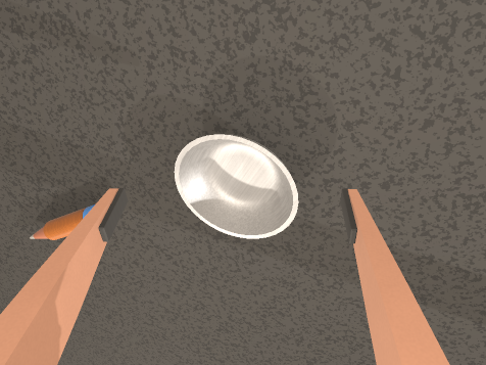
- State the lateral offset of the marker at (61, 225) with respect to the gripper tips.
- left: 0.152 m
- Which is nearer the fingertip pads, the bowl at (236, 186) or the surface at (455, 125)?
- the bowl at (236, 186)
- In 3D, how far are the fingertips from the surface at (478, 309)?
- 0.196 m
- How much distance separates the camera from the marker at (61, 225)?
- 0.311 m
